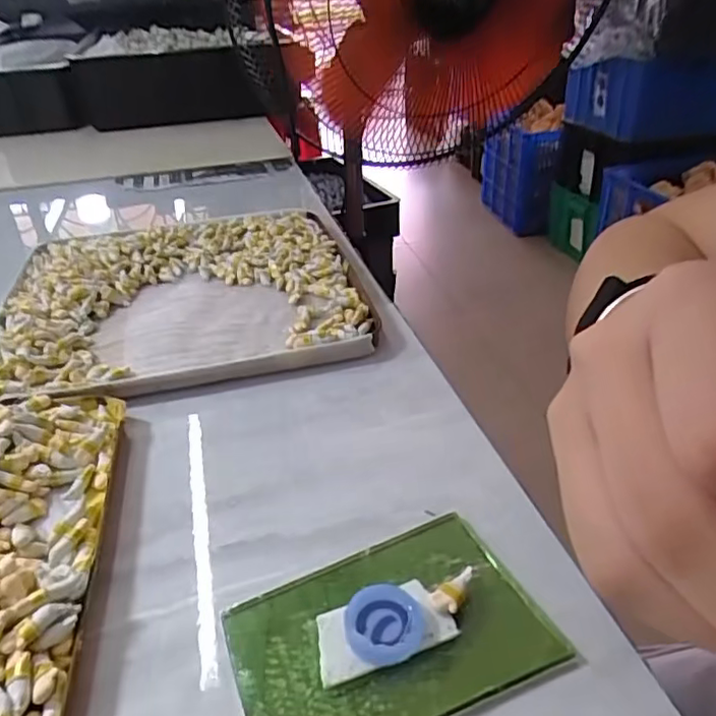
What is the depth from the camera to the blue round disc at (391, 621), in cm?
20.5
